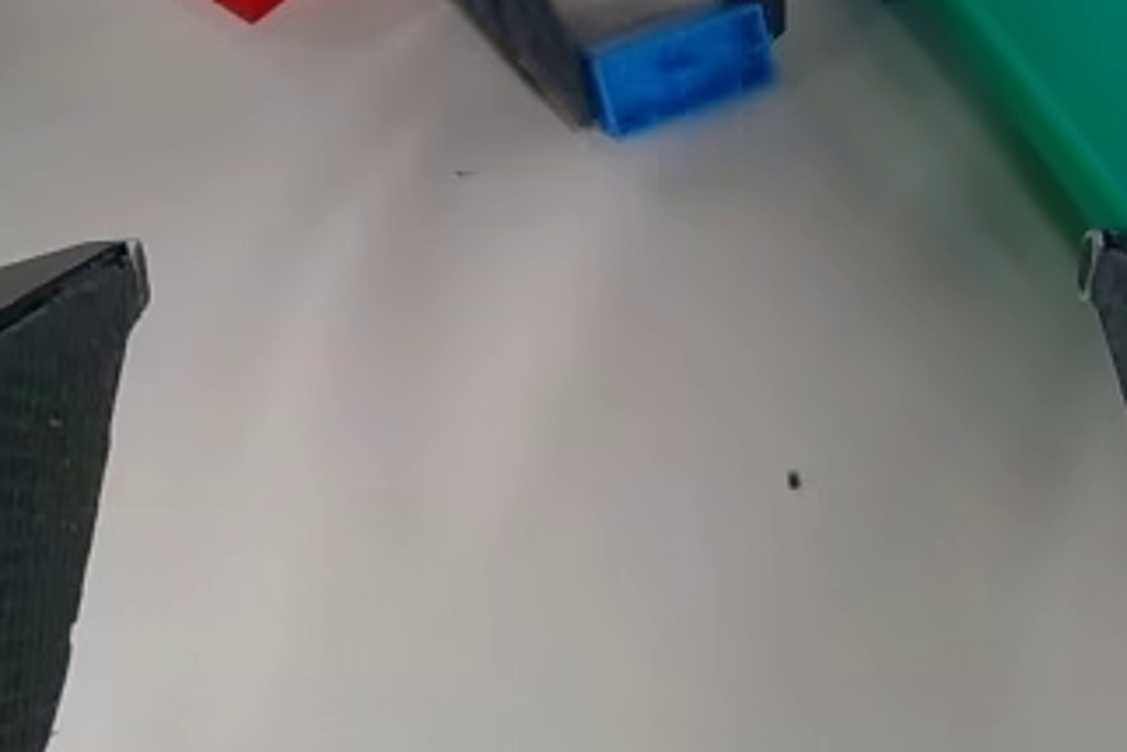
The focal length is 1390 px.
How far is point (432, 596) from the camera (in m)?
0.183
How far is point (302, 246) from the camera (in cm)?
21.8
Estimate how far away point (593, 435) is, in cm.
19.8
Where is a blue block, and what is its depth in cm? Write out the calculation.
Position in the image: (663, 75)
Opposite edges: (596, 97), (768, 39)
Span in pixels = √((768 − 596)² + (97 − 39)²) = 182 px
Physical span ≈ 3.1 cm
Depth = focal length × physical span / span in pixels = 1390 × 3.1 / 182 = 23.7 cm
